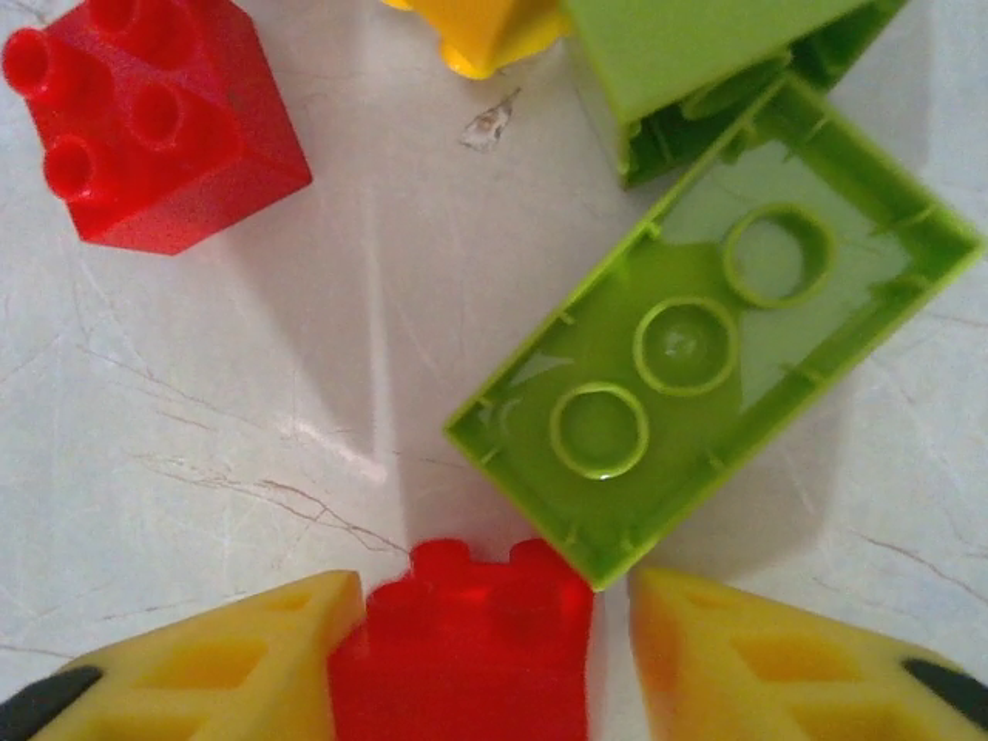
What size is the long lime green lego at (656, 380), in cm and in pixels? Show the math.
Actual span ≈ 6.3 cm
Edge pixels: (523, 510), (887, 157)
Span in pixels = √((887 - 523)² + (510 - 157)²) = 507 px
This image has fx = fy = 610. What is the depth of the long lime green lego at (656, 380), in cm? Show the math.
Depth = focal length · actual span / span in pixels = 610 · 6.3 / 507 = 7.6 cm
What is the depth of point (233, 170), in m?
0.088
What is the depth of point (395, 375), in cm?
10.1
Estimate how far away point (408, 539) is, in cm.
10.3
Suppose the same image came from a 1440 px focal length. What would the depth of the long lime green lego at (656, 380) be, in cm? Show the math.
Depth = focal length · actual span / span in pixels = 1440 · 6.3 / 507 = 17.9 cm
